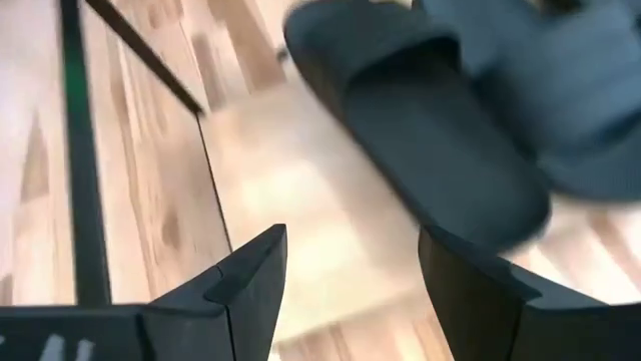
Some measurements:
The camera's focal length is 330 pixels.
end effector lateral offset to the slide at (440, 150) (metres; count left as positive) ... -0.066
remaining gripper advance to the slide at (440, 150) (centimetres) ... 11.8
